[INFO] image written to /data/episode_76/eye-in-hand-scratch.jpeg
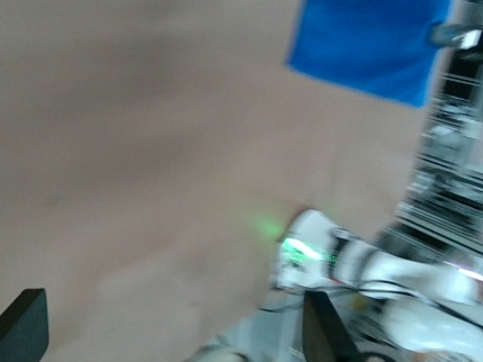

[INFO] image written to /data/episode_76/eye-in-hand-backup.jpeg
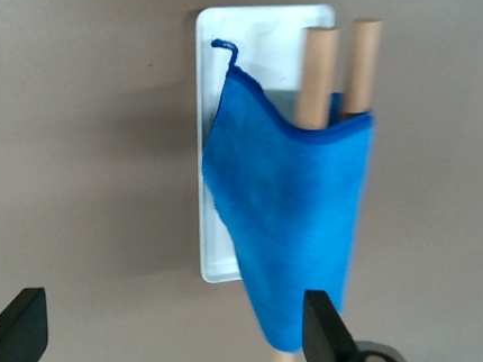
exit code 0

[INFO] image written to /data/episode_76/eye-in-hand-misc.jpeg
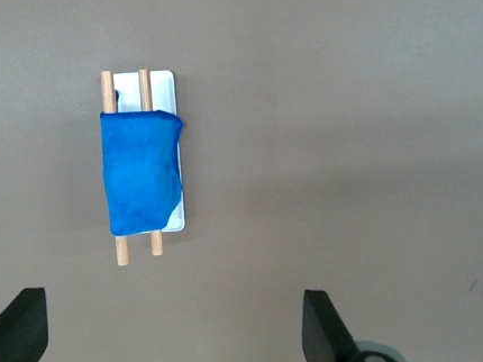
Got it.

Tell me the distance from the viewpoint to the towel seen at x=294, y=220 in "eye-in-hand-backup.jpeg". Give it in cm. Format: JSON {"answer_cm": 24.9}
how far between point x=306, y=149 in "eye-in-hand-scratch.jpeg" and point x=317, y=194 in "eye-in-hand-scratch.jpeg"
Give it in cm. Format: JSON {"answer_cm": 17.4}
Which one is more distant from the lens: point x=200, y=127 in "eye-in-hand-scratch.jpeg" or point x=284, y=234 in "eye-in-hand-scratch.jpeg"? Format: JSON {"answer": "point x=284, y=234 in \"eye-in-hand-scratch.jpeg\""}
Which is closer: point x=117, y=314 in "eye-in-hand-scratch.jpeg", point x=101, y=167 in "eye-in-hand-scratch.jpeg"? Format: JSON {"answer": "point x=101, y=167 in \"eye-in-hand-scratch.jpeg\""}
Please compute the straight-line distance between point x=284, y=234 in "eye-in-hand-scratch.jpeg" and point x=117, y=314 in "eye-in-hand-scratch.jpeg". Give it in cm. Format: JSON {"answer_cm": 48.4}
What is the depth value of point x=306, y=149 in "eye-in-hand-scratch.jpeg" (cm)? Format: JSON {"answer_cm": 105.0}
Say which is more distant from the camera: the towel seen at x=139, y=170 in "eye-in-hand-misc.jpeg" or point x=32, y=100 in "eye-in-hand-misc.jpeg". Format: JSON {"answer": "point x=32, y=100 in \"eye-in-hand-misc.jpeg\""}
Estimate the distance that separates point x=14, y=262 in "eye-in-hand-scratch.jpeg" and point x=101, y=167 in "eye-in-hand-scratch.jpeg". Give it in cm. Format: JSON {"answer_cm": 18.3}
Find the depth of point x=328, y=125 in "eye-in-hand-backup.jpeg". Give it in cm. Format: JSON {"answer_cm": 26.0}
